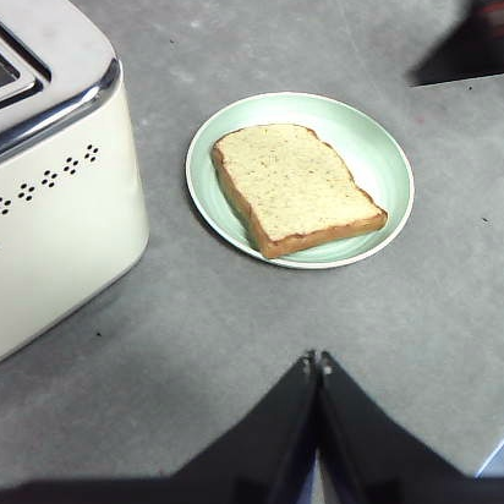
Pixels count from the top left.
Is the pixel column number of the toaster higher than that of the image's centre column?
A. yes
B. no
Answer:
B. no
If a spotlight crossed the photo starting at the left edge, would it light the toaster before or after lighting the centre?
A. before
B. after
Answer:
A. before
